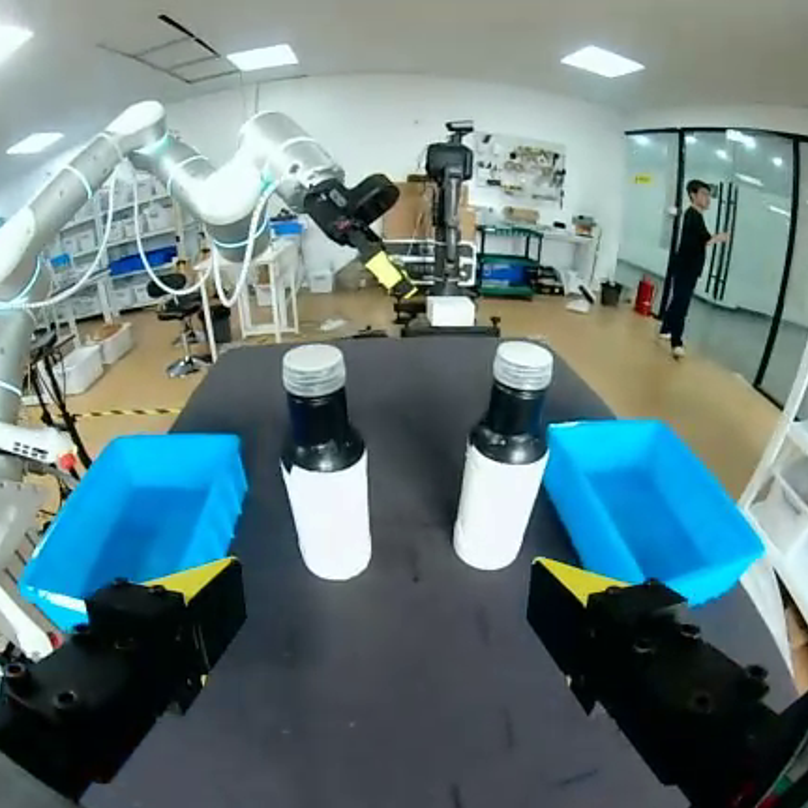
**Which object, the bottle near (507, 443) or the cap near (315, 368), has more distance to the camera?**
The bottle

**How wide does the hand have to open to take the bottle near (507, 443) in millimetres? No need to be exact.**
58mm

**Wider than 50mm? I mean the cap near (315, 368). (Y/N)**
N

